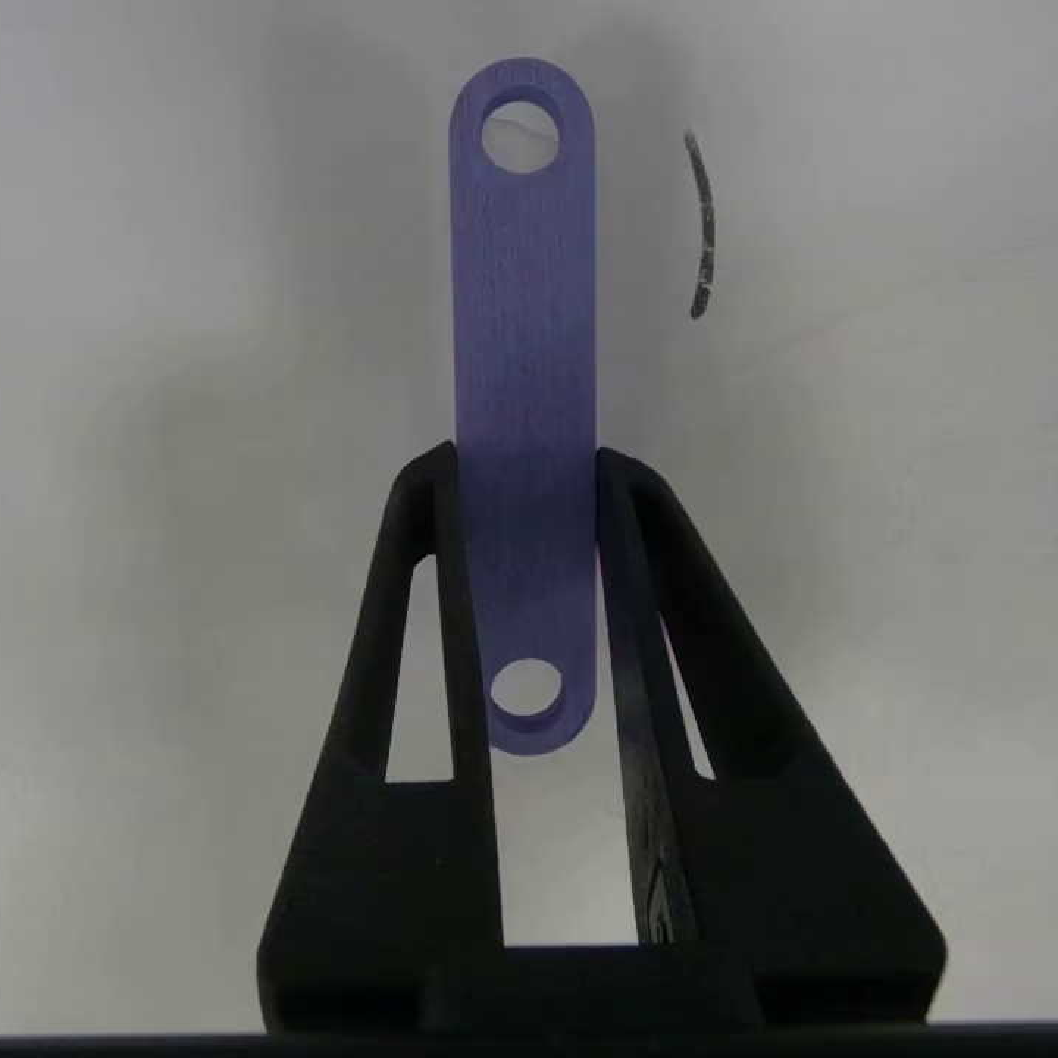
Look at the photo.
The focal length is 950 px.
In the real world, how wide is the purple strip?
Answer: 18 mm
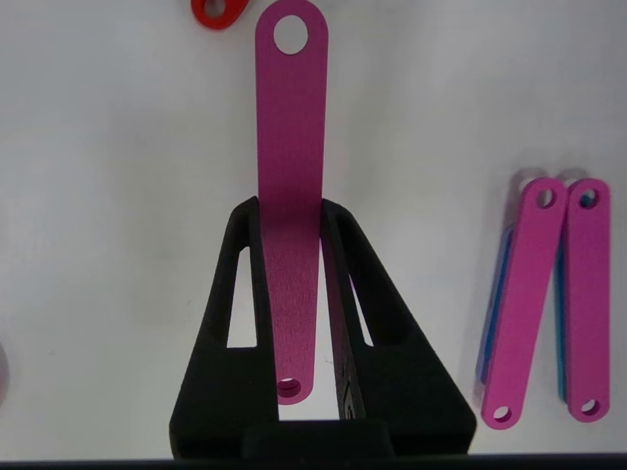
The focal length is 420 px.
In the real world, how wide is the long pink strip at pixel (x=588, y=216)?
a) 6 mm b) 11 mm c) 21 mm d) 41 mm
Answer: c)
